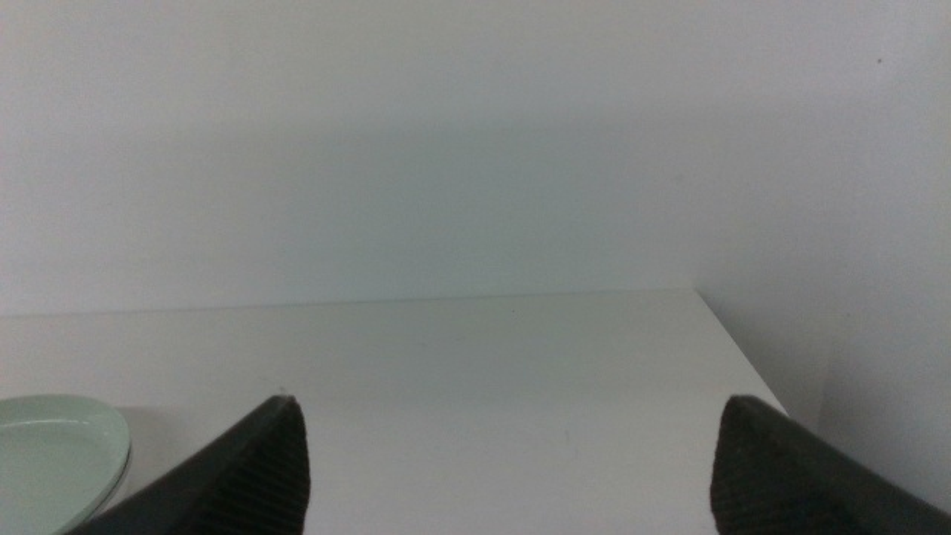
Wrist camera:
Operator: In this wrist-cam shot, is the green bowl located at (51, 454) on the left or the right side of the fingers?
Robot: Left.
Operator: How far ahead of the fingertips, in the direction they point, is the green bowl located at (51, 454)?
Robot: Approx. 25.9 centimeters.
